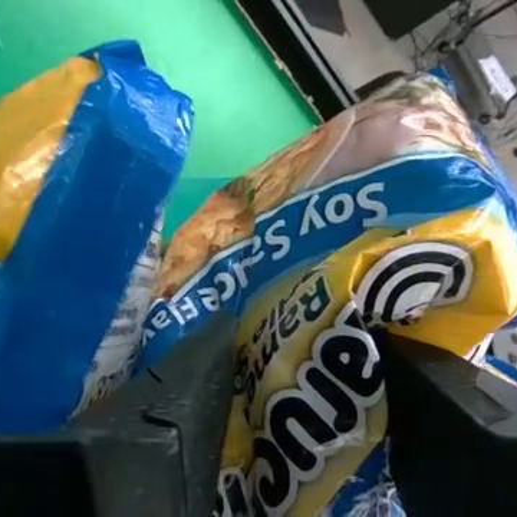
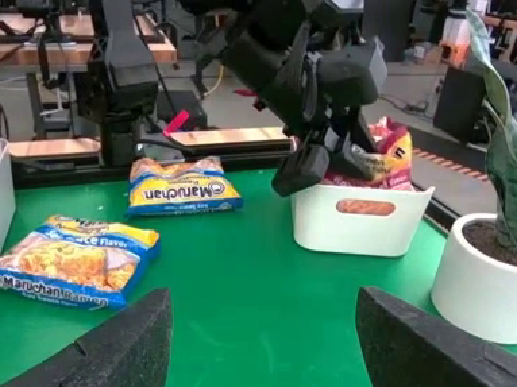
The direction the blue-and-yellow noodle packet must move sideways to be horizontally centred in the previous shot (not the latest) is left.
